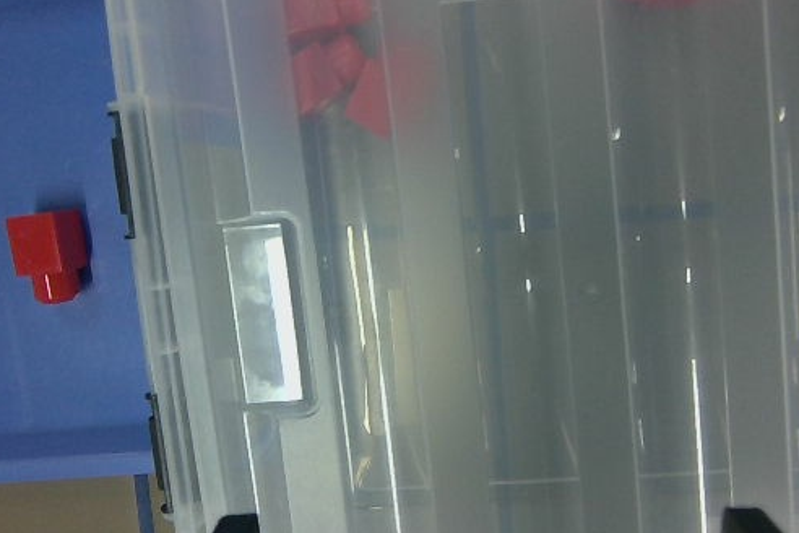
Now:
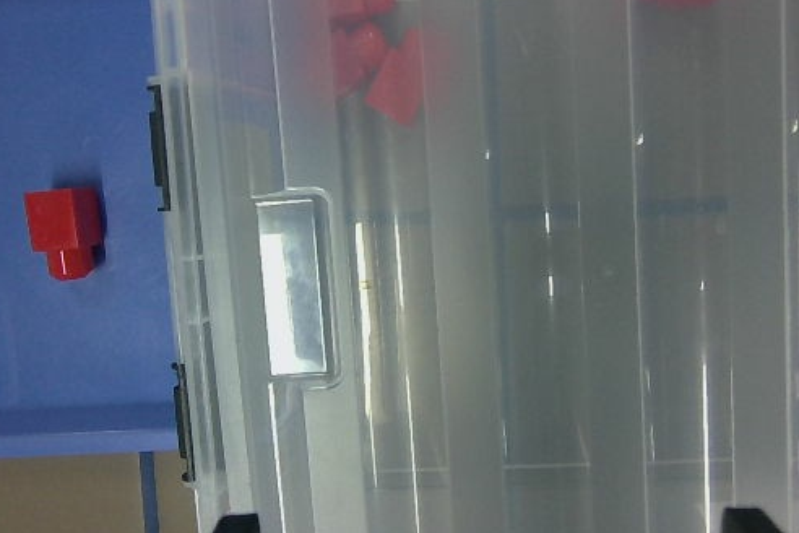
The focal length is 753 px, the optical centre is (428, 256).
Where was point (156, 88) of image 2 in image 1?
[116, 114]
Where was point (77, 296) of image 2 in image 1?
[64, 319]
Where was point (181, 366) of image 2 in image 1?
[154, 396]
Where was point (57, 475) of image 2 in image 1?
[51, 498]
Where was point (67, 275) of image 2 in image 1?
[53, 299]
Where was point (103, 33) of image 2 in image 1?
[80, 55]
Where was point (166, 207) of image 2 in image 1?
[132, 234]
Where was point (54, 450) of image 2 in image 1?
[46, 474]
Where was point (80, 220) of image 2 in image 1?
[62, 243]
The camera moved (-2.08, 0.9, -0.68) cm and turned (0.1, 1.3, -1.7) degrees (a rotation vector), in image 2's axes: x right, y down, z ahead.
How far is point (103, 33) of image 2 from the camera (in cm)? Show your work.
Match in image 1: (80, 55)
Lens distortion: small
With the camera's turn undone = (80, 55) rotated by (-0.1, -1.3, 1.7) degrees = (65, 44)
Shift in x = 65 - 103 = -38 px
Pixels from centre = 65 - 428 = -363 px
Depth = (focal length * move right - pixels from centre * move ahead) / shift = (753 * (-2.08) - (-363) * (-0.68)) / (-38) = (-1566.24 - 246.84) / (-38) = -1813.08 / (-38) = 47.7 cm
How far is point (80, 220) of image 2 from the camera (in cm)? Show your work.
Match in image 1: (62, 243)
Lens distortion: small
With the camera's turn undone = (62, 243) rotated by (-0.1, -1.3, 1.7) degrees = (41, 233)
Shift in x = 41 - 80 = -39 px
Pixels from centre = 41 - 428 = -387 px
Depth = (focal length * move right - pixels from centre * move ahead) / shift = (753 * (-2.08) - (-387) * (-0.68)) / (-39) = (-1566.24 - 263.16) / (-39) = -1829.4 / (-39) = 46.9 cm
